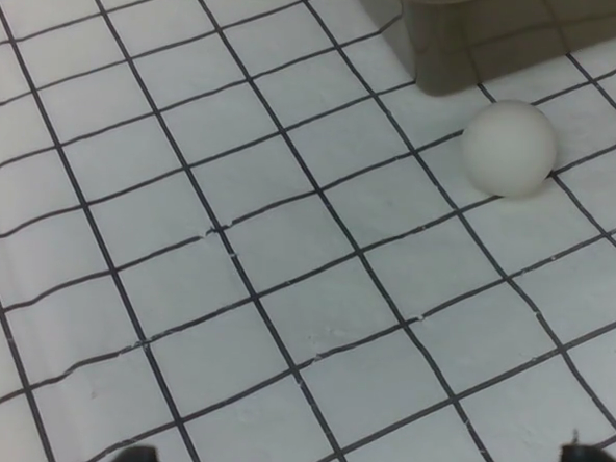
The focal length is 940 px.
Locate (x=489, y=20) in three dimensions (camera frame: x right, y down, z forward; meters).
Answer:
(0.076, -0.088, 0.396)

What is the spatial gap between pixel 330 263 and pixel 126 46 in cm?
16.8

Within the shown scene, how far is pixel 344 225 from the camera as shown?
0.40 m

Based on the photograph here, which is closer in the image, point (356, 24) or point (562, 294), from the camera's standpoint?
point (562, 294)

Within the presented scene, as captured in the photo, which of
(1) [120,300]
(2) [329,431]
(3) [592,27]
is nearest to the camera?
(2) [329,431]

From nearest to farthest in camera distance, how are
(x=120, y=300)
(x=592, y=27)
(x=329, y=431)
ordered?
(x=329, y=431), (x=120, y=300), (x=592, y=27)

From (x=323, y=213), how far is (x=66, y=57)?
16.1 cm

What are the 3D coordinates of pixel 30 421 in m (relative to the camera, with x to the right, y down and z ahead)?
(-0.104, 0.072, 0.354)

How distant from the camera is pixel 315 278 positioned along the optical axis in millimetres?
387

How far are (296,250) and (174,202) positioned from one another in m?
0.06

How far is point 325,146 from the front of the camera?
43.1cm

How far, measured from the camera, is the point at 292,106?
0.45m

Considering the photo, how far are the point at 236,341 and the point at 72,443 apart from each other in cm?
7.2

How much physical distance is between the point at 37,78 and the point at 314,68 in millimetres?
134

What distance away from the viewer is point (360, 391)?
354 mm

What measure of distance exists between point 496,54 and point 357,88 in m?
0.07

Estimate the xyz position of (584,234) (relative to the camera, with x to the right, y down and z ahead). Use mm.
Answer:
(117, 2, 394)

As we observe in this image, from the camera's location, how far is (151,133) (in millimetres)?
440

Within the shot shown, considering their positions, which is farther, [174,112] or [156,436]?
[174,112]

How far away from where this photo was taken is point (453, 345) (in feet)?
1.20

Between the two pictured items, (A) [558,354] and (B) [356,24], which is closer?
(A) [558,354]

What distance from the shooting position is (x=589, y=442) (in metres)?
0.34

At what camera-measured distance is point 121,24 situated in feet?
1.59
